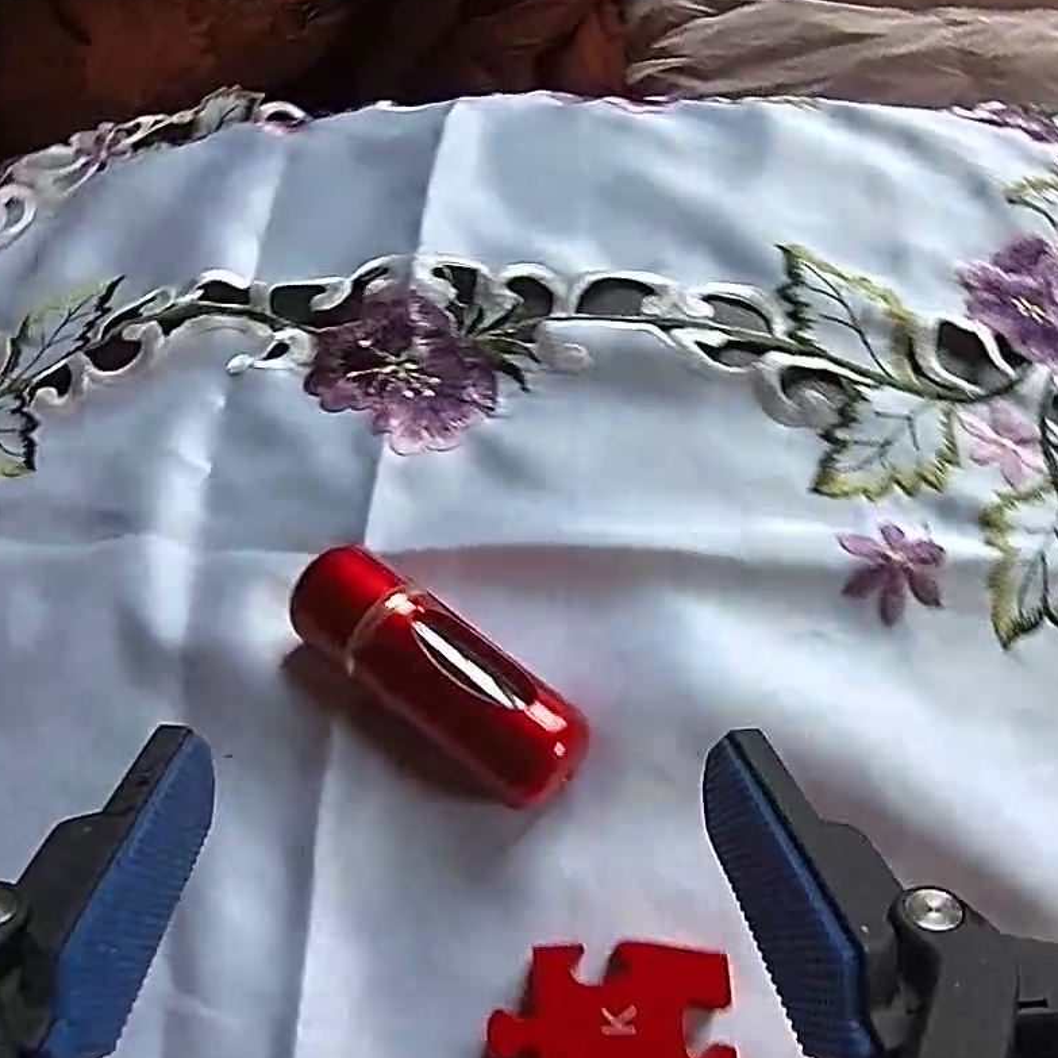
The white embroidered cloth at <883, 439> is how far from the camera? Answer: 200 mm
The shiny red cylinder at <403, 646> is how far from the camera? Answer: 167 mm
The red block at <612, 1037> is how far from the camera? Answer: 127 mm
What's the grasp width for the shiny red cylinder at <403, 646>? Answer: 23 mm
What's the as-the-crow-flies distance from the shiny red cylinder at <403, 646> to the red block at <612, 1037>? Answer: 88 mm
